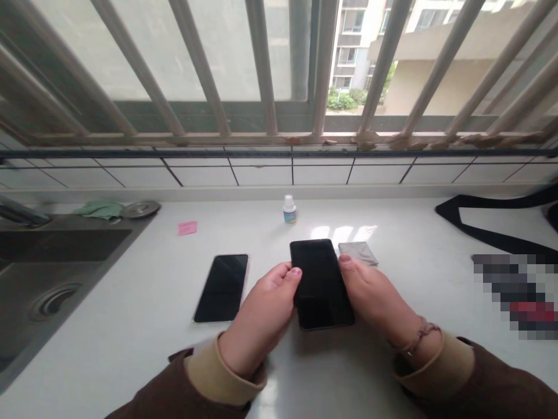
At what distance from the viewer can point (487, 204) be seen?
1.529 ft

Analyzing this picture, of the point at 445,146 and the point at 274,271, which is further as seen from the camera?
the point at 445,146

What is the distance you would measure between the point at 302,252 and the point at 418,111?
1.423 ft

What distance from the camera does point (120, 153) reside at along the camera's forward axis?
0.46 m

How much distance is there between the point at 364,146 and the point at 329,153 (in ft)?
0.26

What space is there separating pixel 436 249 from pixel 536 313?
18.4cm

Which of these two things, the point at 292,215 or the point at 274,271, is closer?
the point at 274,271

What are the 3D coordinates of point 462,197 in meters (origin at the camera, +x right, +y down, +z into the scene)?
(0.521, -0.044, 0.467)

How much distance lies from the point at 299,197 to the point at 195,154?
11.00 inches

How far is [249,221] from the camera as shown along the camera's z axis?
1.592ft

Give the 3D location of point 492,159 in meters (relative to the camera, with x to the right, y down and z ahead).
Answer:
(0.528, -0.164, 0.401)

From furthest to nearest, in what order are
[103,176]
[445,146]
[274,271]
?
[103,176] > [445,146] > [274,271]

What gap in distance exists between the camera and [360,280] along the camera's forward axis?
24.3 cm

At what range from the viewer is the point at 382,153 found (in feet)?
1.34

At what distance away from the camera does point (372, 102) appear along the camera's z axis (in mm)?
341

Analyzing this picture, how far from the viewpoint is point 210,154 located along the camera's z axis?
1.464 feet

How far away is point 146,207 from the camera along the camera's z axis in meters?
0.54

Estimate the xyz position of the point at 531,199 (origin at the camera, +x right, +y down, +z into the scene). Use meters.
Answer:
(0.743, -0.041, 0.462)

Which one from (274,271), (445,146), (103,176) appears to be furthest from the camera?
(103,176)

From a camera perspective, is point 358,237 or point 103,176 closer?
point 358,237

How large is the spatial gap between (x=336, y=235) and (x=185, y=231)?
356 millimetres

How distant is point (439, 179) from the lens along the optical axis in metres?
0.47

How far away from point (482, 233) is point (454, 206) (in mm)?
107
